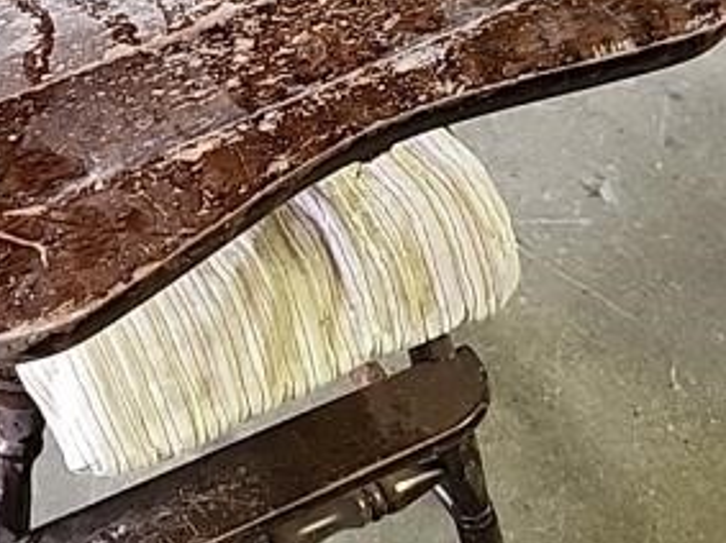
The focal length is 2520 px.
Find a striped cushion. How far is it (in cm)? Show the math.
Pixel: (288, 308)
Endpoints: (52, 431), (498, 195)
Apparent size = √((498 - 52)² + (431 - 195)²) = 505 px
True size ≈ 30.9 cm
Distance = focal length · true size / apparent size = 2520 · 30.9 / 505 = 154.2 cm
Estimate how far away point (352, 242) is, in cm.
155.1
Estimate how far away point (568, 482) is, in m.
1.829
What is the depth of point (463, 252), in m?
1.566
